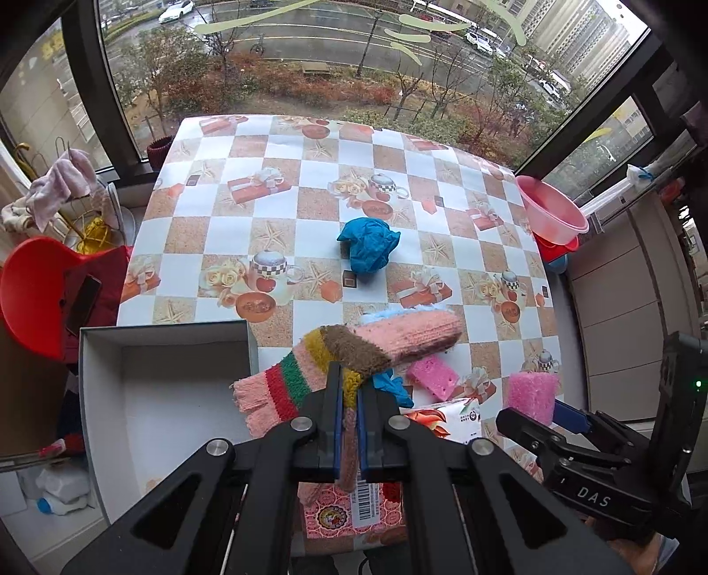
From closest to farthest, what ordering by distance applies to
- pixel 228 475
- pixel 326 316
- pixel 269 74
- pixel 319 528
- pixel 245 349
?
pixel 228 475
pixel 319 528
pixel 245 349
pixel 326 316
pixel 269 74

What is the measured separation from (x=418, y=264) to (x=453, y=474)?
37.0 cm

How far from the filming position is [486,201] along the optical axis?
1.631 feet

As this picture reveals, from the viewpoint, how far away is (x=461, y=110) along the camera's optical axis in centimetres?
84.3

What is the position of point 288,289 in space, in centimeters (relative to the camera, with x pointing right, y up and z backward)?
(-7.7, 1.7, -35.1)

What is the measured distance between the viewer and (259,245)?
36.0 centimetres

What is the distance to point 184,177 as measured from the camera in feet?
1.18

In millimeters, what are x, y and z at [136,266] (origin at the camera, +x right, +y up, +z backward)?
(-306, 52, -307)

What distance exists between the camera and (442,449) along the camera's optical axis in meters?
0.07

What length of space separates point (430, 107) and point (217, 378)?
115.3 cm

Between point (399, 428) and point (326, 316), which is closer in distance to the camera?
point (399, 428)

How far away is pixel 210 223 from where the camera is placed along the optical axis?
351 mm

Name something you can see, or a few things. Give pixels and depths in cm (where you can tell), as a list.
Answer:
- striped pink knitted sock [398, 338]: 11.5 cm
- red chair [40, 291]
- crumpled blue cloth [367, 247]: 34.4 cm
- open grey box [167, 398]: 26.9 cm
- red printed box [354, 508]: 15.7 cm

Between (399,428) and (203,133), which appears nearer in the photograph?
(399,428)

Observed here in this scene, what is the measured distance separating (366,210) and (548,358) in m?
0.44

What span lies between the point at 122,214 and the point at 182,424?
103.4 cm

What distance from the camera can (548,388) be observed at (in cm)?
15.7

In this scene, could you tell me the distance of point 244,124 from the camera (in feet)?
1.35
